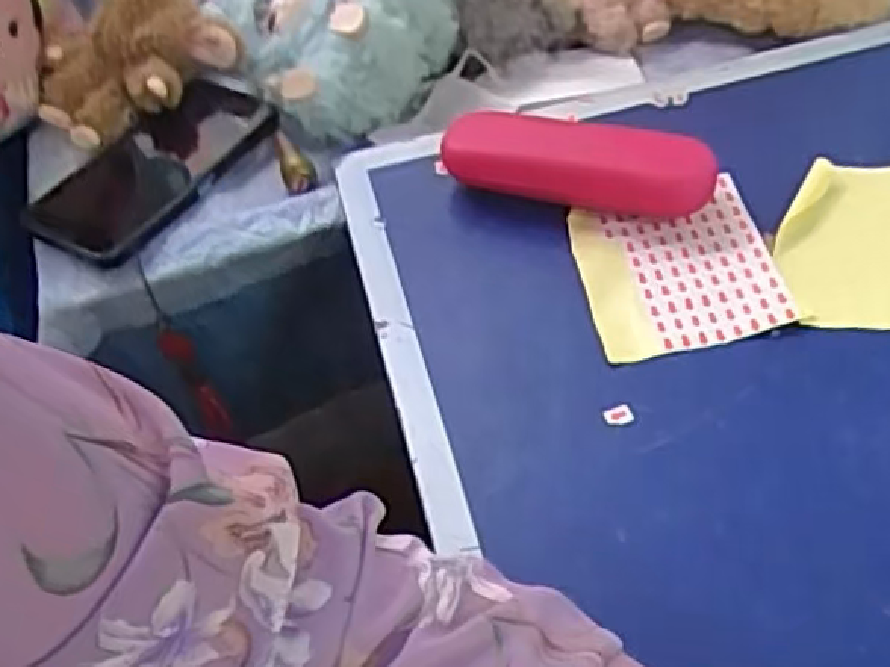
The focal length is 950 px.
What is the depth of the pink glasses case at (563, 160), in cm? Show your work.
Endpoints: (440, 144), (717, 184)
Actual span ≈ 15.7 cm
Apparent span = sqrt((717 - 440)^2 + (184 - 144)^2) = 280 px
Depth = focal length * actual span / apparent span = 950 * 15.7 / 280 = 53.3 cm
